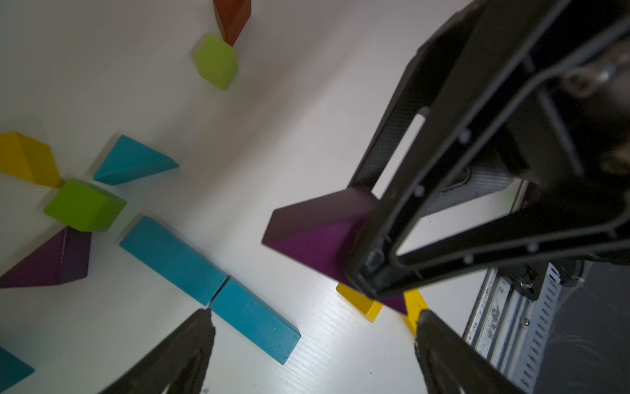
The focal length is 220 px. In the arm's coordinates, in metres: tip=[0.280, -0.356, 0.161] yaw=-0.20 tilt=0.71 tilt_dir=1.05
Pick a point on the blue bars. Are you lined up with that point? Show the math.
Blue bars: pixel (211, 290)
Where the gripper would land if lowered straight down: (278, 275)
Error right in the picture ≈ -0.062 m
Error up in the picture ≈ -0.010 m
Picture right, in the arm's axes = (cos(yaw), sin(yaw)) = (cos(-0.20), sin(-0.20)) = (0.980, -0.199)
Picture up, in the arm's axes = (-sin(yaw), cos(yaw)) = (0.199, 0.980)
Move = error right × picture right + error up × picture up = -0.062 × (0.980, -0.199) + (-0.010) × (0.199, 0.980) = (-0.063, 0.003) m
Goal = tip + move = (0.280, -0.356) + (-0.063, 0.003) = (0.217, -0.353) m
Distance to move = √((-0.063)² + 0.003²) = 0.063 m
Lined up (within 0.02 m)? 0.063 ≥ 0.02, so no
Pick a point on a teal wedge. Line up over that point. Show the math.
Teal wedge: pixel (132, 162)
Where the gripper would land if lowered straight down: (278, 275)
Error right in the picture ≈ -0.129 m
Error up in the picture ≈ 0.094 m
Picture right, in the arm's axes = (cos(yaw), sin(yaw)) = (cos(-0.20), sin(-0.20)) = (0.980, -0.199)
Picture up, in the arm's axes = (-sin(yaw), cos(yaw)) = (0.199, 0.980)
Move = error right × picture right + error up × picture up = -0.129 × (0.980, -0.199) + 0.094 × (0.199, 0.980) = (-0.108, 0.118) m
Goal = tip + move = (0.280, -0.356) + (-0.108, 0.118) = (0.172, -0.238) m
Distance to move = √((-0.108)² + 0.118²) = 0.160 m
Lined up before moving (within 0.02 m)? 0.160 ≥ 0.02, so no
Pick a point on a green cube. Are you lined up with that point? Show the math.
Green cube: pixel (217, 61)
Where the gripper would land if lowered straight down: (278, 275)
Error right in the picture ≈ -0.071 m
Error up in the picture ≈ 0.195 m
Picture right, in the arm's axes = (cos(yaw), sin(yaw)) = (cos(-0.20), sin(-0.20)) = (0.980, -0.199)
Picture up, in the arm's axes = (-sin(yaw), cos(yaw)) = (0.199, 0.980)
Move = error right × picture right + error up × picture up = -0.071 × (0.980, -0.199) + 0.195 × (0.199, 0.980) = (-0.031, 0.205) m
Goal = tip + move = (0.280, -0.356) + (-0.031, 0.205) = (0.249, -0.151) m
Distance to move = √((-0.031)² + 0.205²) = 0.207 m
Lined up (within 0.02 m)? 0.207 ≥ 0.02, so no
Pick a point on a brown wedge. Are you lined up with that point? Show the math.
Brown wedge: pixel (233, 17)
Where the gripper would land if lowered straight down: (278, 275)
Error right in the picture ≈ -0.059 m
Error up in the picture ≈ 0.246 m
Picture right, in the arm's axes = (cos(yaw), sin(yaw)) = (cos(-0.20), sin(-0.20)) = (0.980, -0.199)
Picture up, in the arm's axes = (-sin(yaw), cos(yaw)) = (0.199, 0.980)
Move = error right × picture right + error up × picture up = -0.059 × (0.980, -0.199) + 0.246 × (0.199, 0.980) = (-0.009, 0.253) m
Goal = tip + move = (0.280, -0.356) + (-0.009, 0.253) = (0.271, -0.103) m
Distance to move = √((-0.009)² + 0.253²) = 0.253 m
Lined up (within 0.02 m)? 0.253 ≥ 0.02, so no
